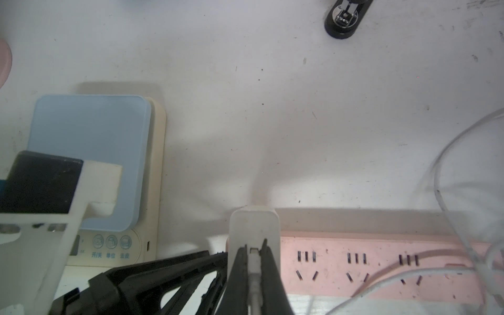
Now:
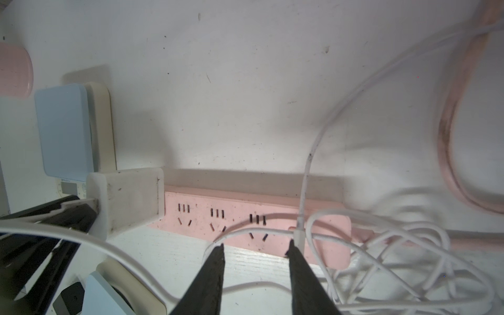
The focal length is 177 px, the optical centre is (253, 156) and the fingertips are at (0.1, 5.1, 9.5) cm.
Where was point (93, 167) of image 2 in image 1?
[139, 206]
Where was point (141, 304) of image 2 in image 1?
out of view
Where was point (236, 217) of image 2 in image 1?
[382, 261]
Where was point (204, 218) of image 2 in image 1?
[338, 266]
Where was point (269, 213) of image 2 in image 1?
[421, 252]
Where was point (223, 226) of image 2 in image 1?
[365, 274]
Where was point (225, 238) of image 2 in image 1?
[378, 288]
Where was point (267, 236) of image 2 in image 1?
[422, 279]
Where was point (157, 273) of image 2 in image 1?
out of view
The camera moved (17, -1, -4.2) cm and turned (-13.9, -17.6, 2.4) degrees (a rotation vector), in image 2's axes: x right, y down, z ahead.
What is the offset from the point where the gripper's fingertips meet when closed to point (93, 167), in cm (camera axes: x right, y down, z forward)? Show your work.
Match in image 1: (139, 206)
Lens distortion: small
With the camera's turn undone = (139, 206) rotated by (13.9, 17.6, -2.4) degrees = (209, 161)
Parallax in x = 209 - 93 = 116 px
Pixels from centre = 209 - 253 = -44 px
Depth = (focal length * move right - pixels from centre * move ahead) / parallax = (177 * 17 - (-44) * (-4.2)) / 116 = (3009 - 184.8) / 116 = 2824.2 / 116 = 24.3 cm
Right of the camera ≈ -22.2 cm
Down from the camera ≈ 1.4 cm
From the fingertips = (right, down, depth) - fingertips = (-22.2, 1.4, 24.3) - (0.1, 5.1, 9.5) = (-22.3, -3.7, 14.8) cm
Would the fingertips close on that exact spot? no
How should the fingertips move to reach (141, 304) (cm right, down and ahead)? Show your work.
Match in image 1: out of view, so can't triangulate
Estimated depth ≈ 24.8 cm
Right of the camera ≈ -15.7 cm
Down from the camera ≈ 19.4 cm
From the fingertips = (right, down, depth) - fingertips = (-15.7, 19.4, 24.8) - (0.1, 5.1, 9.5) = (-15.8, 14.3, 15.3) cm
Would the fingertips close on that exact spot? no
